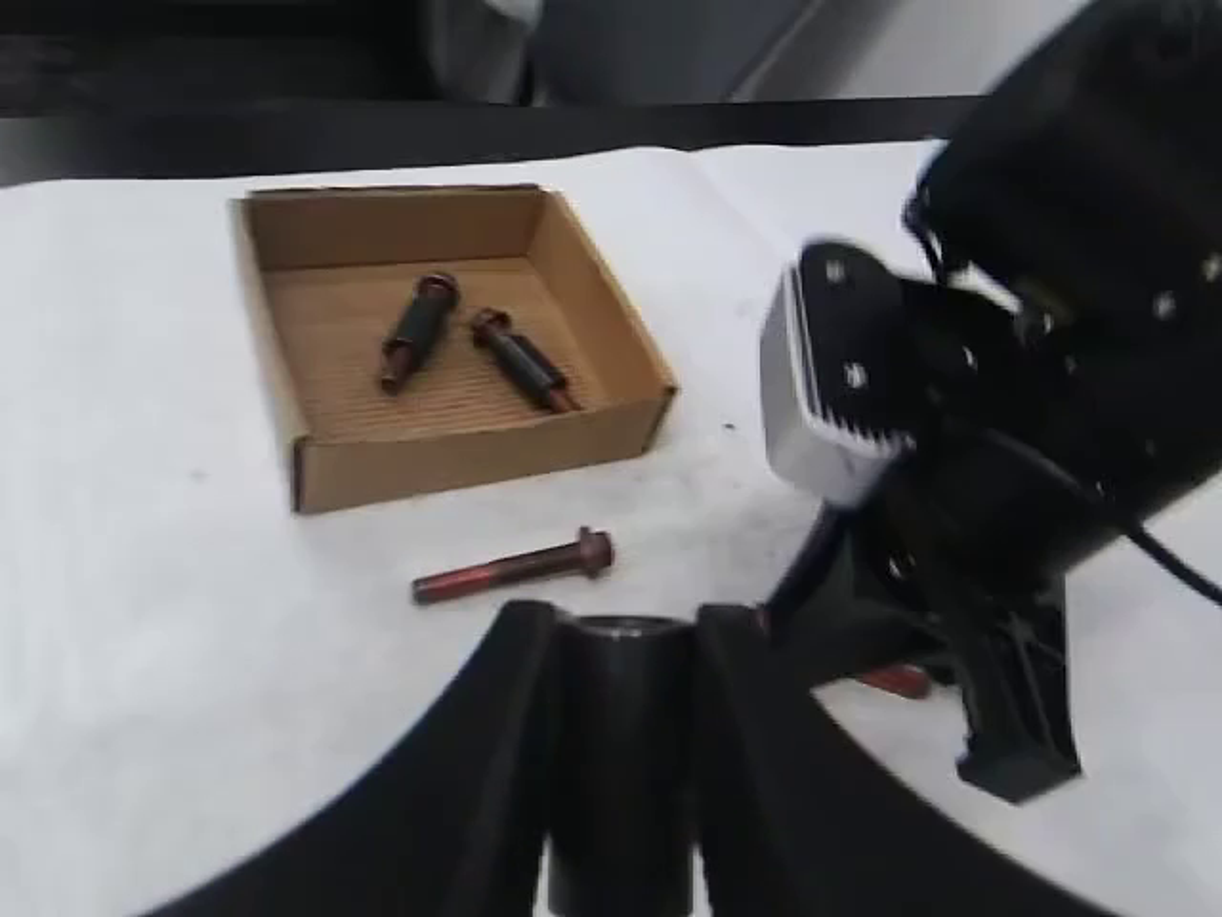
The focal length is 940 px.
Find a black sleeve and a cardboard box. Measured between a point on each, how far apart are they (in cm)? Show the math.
Black sleeve: at (621, 734), depth ≈ 10.6 cm
Cardboard box: at (478, 444), depth ≈ 35.7 cm
Offset across the image ≈ 5.8 cm
Depth offset = 35.7 − 10.6 = 25.1 cm
Total distance = √(offset across the image² + depth offset²) = √(5.8² + 25.1²) = 25.8 cm
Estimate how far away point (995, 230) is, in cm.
21.1
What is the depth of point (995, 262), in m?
0.219
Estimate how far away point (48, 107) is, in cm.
173.8
